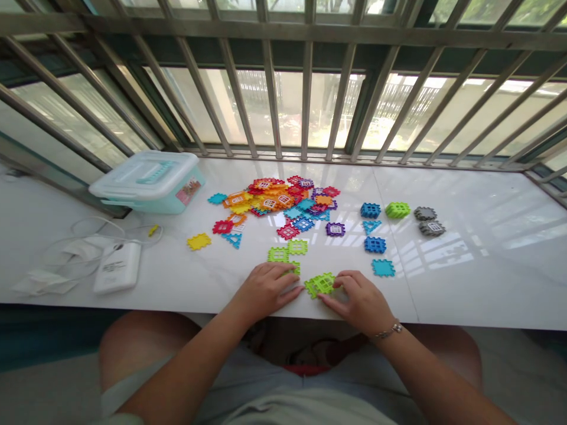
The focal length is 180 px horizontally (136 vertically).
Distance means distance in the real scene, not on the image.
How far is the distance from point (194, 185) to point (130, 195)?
0.178 m

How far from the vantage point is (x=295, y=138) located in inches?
156.35

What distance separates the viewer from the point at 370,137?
3594 mm

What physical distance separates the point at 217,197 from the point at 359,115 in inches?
23.18

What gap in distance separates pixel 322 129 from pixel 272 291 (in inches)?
296.90

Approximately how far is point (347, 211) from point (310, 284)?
2.690ft

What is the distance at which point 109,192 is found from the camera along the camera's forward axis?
47.9 cm

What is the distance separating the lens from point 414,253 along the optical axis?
3.408 feet

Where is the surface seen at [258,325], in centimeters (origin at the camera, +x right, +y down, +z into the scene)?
(-10.2, 65.4, 80.6)

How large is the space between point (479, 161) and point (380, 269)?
742 mm

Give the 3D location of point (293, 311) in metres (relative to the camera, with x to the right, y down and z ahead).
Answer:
(0.023, 0.267, 0.366)

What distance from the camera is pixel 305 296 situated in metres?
0.389

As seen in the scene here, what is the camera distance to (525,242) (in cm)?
75.0

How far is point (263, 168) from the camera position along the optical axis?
798 millimetres

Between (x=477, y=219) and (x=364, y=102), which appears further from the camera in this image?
(x=477, y=219)

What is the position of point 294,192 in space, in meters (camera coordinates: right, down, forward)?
(0.043, -0.085, 0.595)

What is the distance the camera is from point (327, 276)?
15.88 inches

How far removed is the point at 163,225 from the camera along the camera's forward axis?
0.563 metres

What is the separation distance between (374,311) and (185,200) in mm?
605
